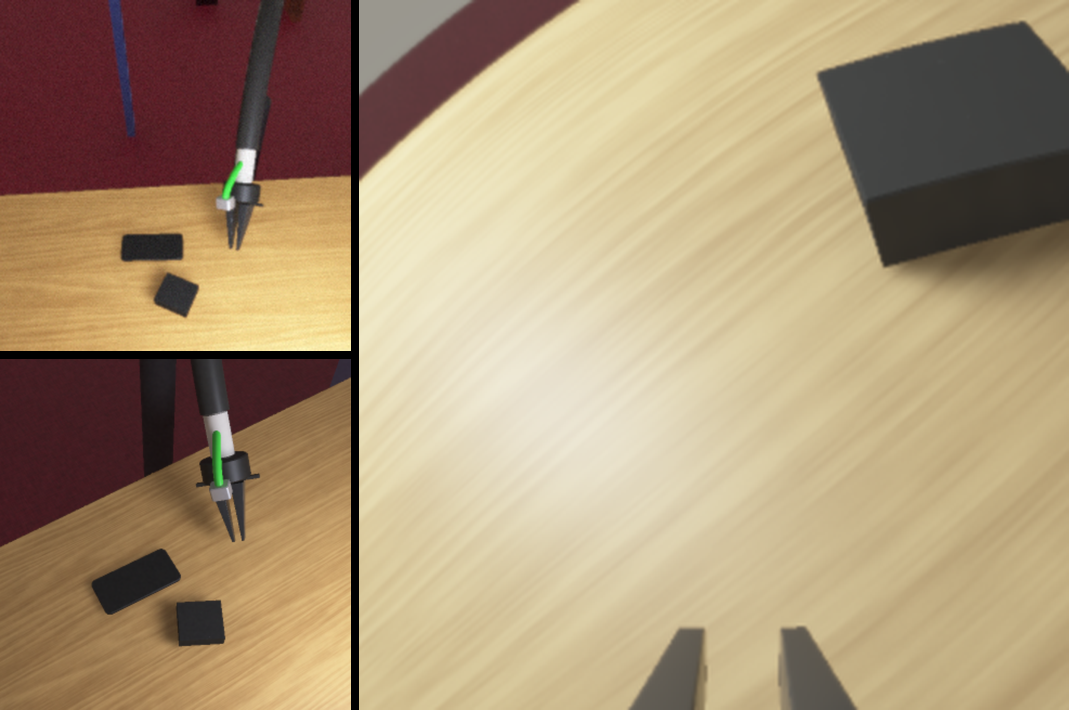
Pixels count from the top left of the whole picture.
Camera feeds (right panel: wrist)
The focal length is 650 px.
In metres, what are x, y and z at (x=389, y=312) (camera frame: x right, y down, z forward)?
(-0.151, -0.023, 0.280)

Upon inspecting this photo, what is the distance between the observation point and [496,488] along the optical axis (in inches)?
7.84

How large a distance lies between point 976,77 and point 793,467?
0.128m

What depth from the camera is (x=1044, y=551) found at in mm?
130

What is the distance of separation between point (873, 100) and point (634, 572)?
5.99 inches

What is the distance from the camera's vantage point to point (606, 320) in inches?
8.57

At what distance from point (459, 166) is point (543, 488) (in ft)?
0.698

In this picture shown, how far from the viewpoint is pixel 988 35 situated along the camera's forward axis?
184 mm

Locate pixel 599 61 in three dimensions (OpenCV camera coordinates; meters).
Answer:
(-0.061, -0.159, 0.326)

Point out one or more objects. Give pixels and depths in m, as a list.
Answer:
- box [970, 140]: 0.162 m

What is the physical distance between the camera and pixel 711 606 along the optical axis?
0.153 metres

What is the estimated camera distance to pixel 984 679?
12.0cm

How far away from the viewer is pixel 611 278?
22.7 centimetres

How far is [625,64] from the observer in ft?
1.024
